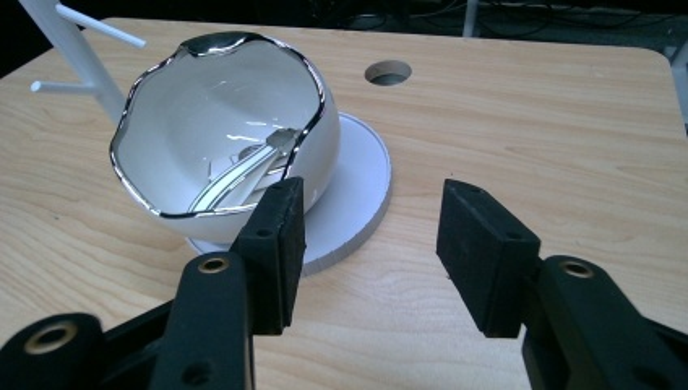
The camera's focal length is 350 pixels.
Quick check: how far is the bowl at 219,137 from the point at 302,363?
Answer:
170 mm
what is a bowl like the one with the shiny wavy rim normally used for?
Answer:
it's normally used for holding or serving food.
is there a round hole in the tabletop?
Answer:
yes, there is
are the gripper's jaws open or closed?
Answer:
the gripper's jaws are open, with a gap between them.
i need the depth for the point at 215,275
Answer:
66 mm
